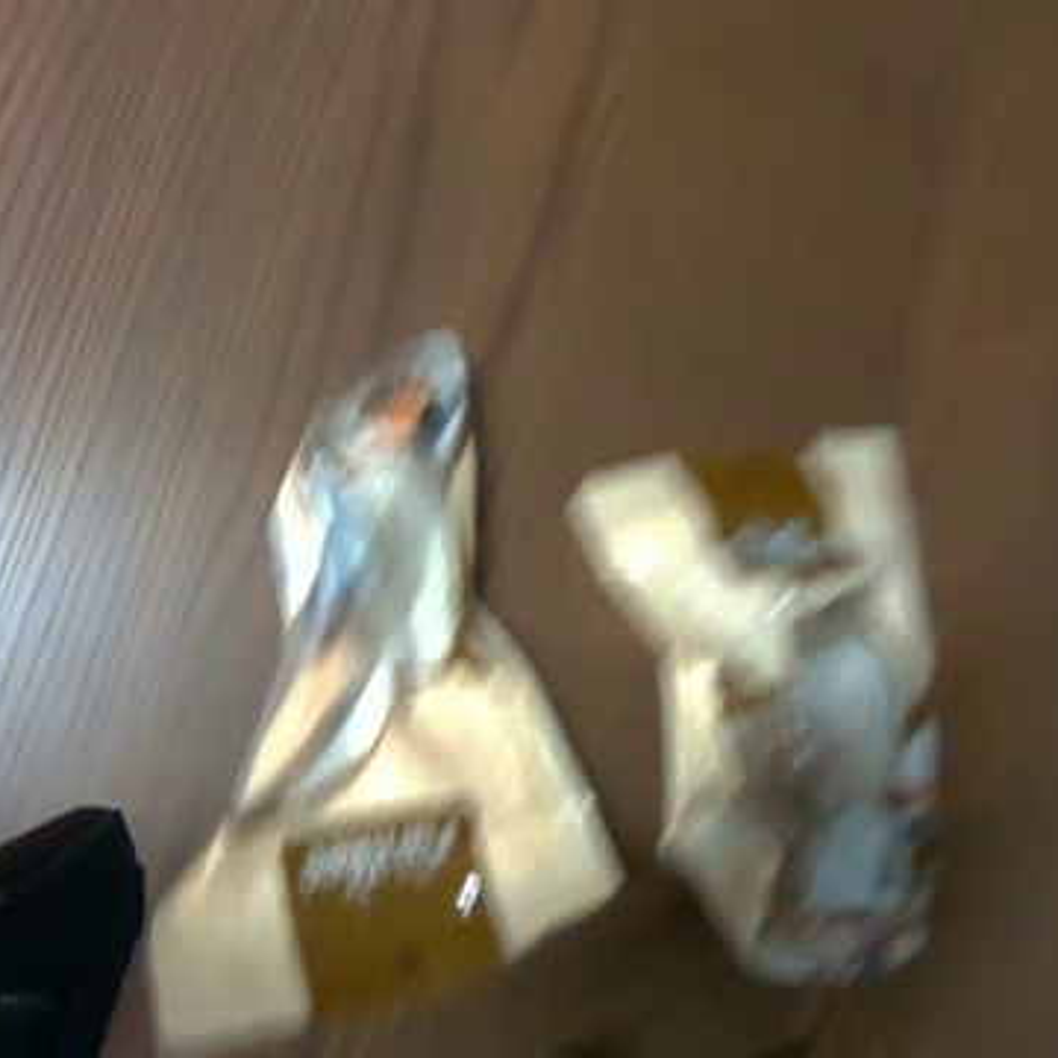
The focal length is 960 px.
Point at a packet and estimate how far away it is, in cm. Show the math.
Location: (747, 548)
Endpoints: (731, 459), (820, 980)
Size in pixels = √((820 - 731)² + (980 - 459)²) = 529 px
True size ≈ 21.2 cm
Distance from the camera = focal length · true size / size in pixels = 960 · 21.2 / 529 = 38.5 cm
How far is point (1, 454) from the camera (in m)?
0.34
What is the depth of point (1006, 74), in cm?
48.4
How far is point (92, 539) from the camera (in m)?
0.34
